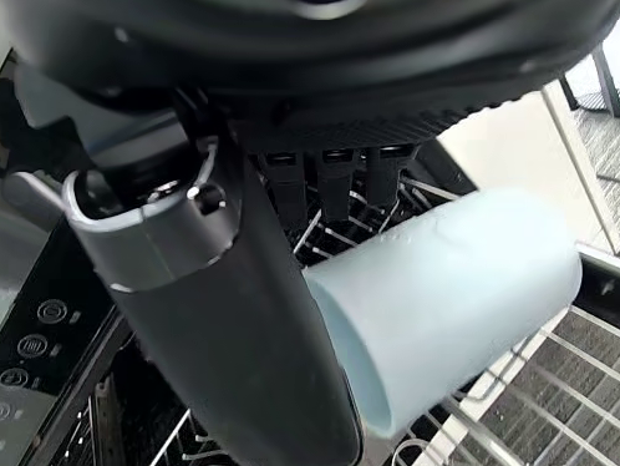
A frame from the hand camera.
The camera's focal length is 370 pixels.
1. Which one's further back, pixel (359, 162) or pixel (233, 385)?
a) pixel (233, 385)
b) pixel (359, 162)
b) pixel (359, 162)
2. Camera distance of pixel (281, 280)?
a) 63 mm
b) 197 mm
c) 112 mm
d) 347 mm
a) 63 mm
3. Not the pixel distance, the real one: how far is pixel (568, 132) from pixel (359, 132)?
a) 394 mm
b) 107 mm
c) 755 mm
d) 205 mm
a) 394 mm
